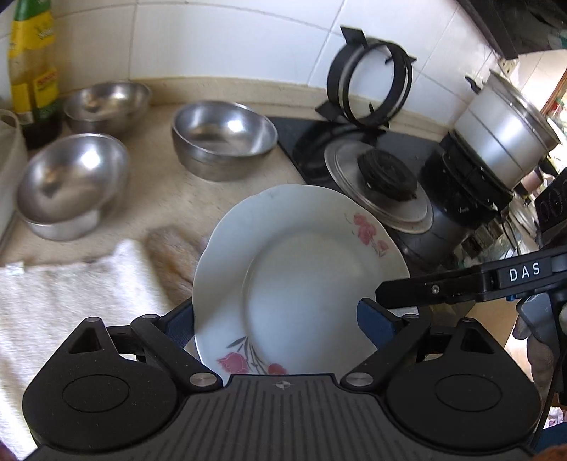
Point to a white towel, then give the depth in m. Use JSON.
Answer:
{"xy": [71, 301], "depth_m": 0.151}

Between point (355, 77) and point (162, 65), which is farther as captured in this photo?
point (355, 77)

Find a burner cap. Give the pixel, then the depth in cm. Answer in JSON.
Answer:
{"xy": [386, 177], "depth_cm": 34.6}

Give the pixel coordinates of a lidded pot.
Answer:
[503, 135]

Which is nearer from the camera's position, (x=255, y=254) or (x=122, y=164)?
(x=255, y=254)

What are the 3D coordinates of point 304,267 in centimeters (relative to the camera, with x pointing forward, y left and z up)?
(16.4, -1.4, -1.8)

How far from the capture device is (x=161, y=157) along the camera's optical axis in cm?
27.5

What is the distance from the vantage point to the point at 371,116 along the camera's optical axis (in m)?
0.531

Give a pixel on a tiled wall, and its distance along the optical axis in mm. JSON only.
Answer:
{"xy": [213, 43], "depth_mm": 309}

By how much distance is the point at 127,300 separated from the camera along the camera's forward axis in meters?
0.162

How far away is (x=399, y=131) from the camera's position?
0.590 metres

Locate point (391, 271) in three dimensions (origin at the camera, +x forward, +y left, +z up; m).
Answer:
(0.191, -0.084, -0.025)

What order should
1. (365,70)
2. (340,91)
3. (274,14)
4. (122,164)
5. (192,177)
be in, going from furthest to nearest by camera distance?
(365,70)
(340,91)
(274,14)
(192,177)
(122,164)

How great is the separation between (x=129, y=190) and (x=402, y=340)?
0.264 metres

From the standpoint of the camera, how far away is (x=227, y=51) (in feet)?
1.085

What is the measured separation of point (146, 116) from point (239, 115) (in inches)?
6.00

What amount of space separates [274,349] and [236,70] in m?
0.417

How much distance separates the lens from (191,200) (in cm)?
25.3

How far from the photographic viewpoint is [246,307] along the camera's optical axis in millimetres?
137

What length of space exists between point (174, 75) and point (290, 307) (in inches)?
15.02

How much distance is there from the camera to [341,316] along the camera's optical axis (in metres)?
0.162
